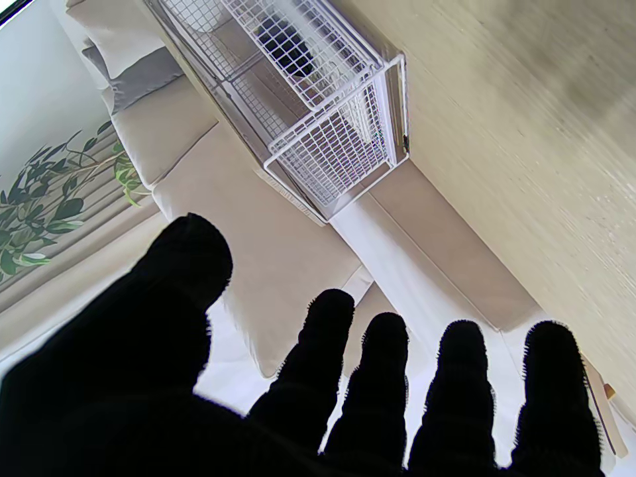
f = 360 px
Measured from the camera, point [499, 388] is 52.2 centimetres away.
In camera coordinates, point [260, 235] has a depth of 60.9 centimetres.
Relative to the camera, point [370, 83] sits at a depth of 35.0 centimetres.
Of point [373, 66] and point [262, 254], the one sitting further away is point [262, 254].
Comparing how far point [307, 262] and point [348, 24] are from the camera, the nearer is point [348, 24].
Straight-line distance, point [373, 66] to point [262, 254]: 35.7 centimetres.
